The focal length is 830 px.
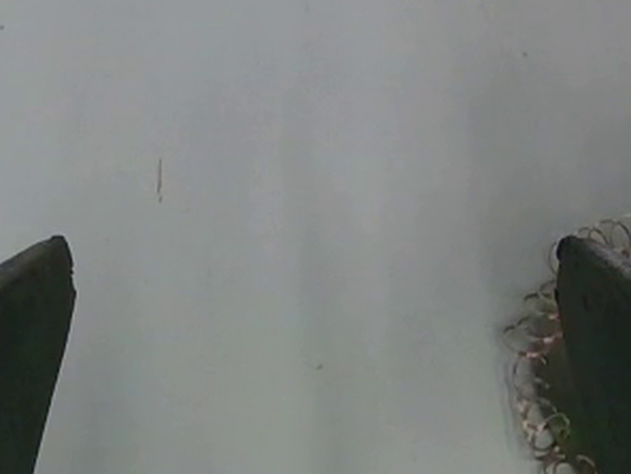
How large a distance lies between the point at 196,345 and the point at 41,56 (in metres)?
0.19

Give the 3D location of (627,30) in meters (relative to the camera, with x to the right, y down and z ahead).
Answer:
(0.190, -0.125, 0.492)

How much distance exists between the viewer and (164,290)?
1.296 ft

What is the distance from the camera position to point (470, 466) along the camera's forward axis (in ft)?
1.21

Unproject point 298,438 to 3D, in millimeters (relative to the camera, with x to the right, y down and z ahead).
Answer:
(-7, 87, 368)

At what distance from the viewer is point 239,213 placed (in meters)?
0.42

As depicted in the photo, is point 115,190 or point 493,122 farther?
point 493,122

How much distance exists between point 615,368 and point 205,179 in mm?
319

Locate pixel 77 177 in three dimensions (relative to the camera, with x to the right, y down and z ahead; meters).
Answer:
(-0.120, -0.031, 0.420)

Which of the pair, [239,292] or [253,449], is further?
[239,292]

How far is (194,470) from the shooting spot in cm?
35.9

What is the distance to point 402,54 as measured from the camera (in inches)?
18.58

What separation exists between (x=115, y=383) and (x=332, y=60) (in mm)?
213

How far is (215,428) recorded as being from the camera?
368 mm

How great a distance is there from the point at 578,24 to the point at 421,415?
0.26m

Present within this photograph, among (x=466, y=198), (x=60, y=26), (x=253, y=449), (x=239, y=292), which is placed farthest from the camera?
(x=60, y=26)

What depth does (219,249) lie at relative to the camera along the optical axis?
1.336 ft

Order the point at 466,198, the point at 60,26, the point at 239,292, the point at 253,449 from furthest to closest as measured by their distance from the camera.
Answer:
the point at 60,26 → the point at 466,198 → the point at 239,292 → the point at 253,449

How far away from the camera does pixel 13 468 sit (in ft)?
0.41

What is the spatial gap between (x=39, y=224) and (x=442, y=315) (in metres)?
0.20

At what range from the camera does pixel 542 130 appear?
454 mm

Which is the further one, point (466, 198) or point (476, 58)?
point (476, 58)

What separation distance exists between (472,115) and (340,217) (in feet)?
0.33
